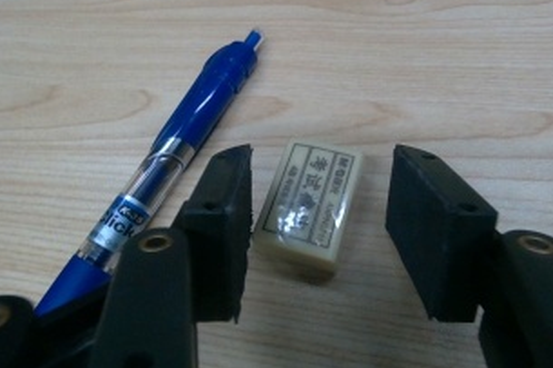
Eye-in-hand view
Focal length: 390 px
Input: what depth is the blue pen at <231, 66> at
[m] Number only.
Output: 0.135
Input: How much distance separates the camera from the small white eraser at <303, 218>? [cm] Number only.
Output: 10.0
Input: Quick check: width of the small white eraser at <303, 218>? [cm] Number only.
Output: 2.1
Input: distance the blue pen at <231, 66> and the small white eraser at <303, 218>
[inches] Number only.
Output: 2.5
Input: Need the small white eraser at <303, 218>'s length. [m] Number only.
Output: 0.033
